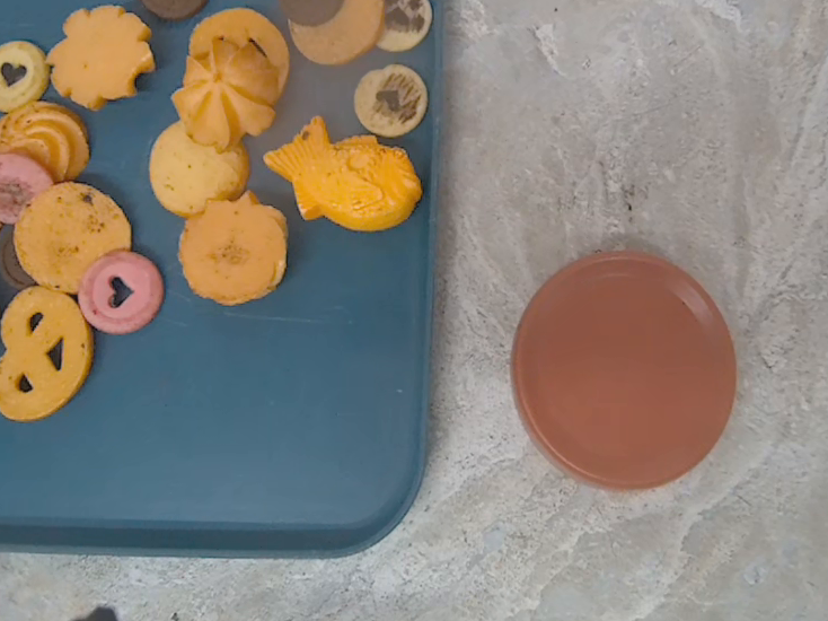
(1) Suppose the photo fades out column by column, beginning on the left. Is the orange lid gone before the middle of the picture?
Solution: no
(2) Measuring sideways from the orange lid, which edge of the frame, left or right, could a ruler reach in the shortest distance?
Solution: right
